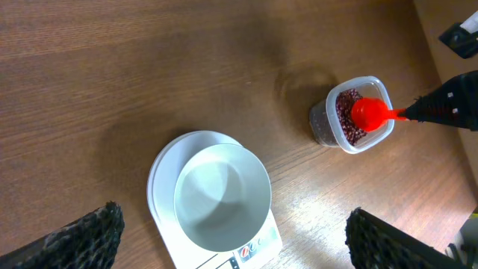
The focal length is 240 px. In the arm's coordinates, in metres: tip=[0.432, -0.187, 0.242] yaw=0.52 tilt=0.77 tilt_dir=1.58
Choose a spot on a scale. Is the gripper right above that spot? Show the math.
Scale: pixel (166, 161)
Where the gripper would land: (158, 194)
Offset right in the picture ≈ 0.005 m
Offset up in the picture ≈ 0.040 m
Picture right, in the arm's axes = (cos(yaw), sin(yaw)) = (cos(0.52), sin(0.52)) = (0.868, 0.497)
Picture up, in the arm's axes = (-sin(yaw), cos(yaw)) = (-0.497, 0.868)
Move = offset right × picture right + offset up × picture up = 0.005 × (0.868, 0.497) + 0.040 × (-0.497, 0.868) = (-0.016, 0.037) m
Goal = tip + move = (0.432, -0.187) + (-0.016, 0.037) = (0.416, -0.150) m
Length of the move = √((-0.016)² + 0.037²) = 0.040 m
Lined up (within 0.02 m)? 0.040 ≥ 0.02, so no
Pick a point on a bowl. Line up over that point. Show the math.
Bowl: pixel (222, 197)
Where the gripper would land: (158, 194)
Offset right in the picture ≈ 0.081 m
Offset up in the picture ≈ -0.004 m
Picture right, in the arm's axes = (cos(yaw), sin(yaw)) = (cos(0.52), sin(0.52)) = (0.868, 0.497)
Picture up, in the arm's axes = (-sin(yaw), cos(yaw)) = (-0.497, 0.868)
Move = offset right × picture right + offset up × picture up = 0.081 × (0.868, 0.497) + (-0.004) × (-0.497, 0.868) = (0.072, 0.037) m
Goal = tip + move = (0.432, -0.187) + (0.072, 0.037) = (0.504, -0.150) m
Length of the move = √(0.072² + 0.037²) = 0.081 m
Already lined up (within 0.02 m)? 0.081 ≥ 0.02, so no
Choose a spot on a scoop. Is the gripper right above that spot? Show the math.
Scoop: pixel (367, 112)
Where the gripper would land: (158, 194)
Offset right in the picture ≈ 0.331 m
Offset up in the picture ≈ 0.138 m
Picture right, in the arm's axes = (cos(yaw), sin(yaw)) = (cos(0.52), sin(0.52)) = (0.868, 0.497)
Picture up, in the arm's axes = (-sin(yaw), cos(yaw)) = (-0.497, 0.868)
Move = offset right × picture right + offset up × picture up = 0.331 × (0.868, 0.497) + 0.138 × (-0.497, 0.868) = (0.219, 0.284) m
Goal = tip + move = (0.432, -0.187) + (0.219, 0.284) = (0.651, 0.097) m
Length of the move = √(0.219² + 0.284²) = 0.359 m
Lined up (within 0.02 m)? 0.359 ≥ 0.02, so no
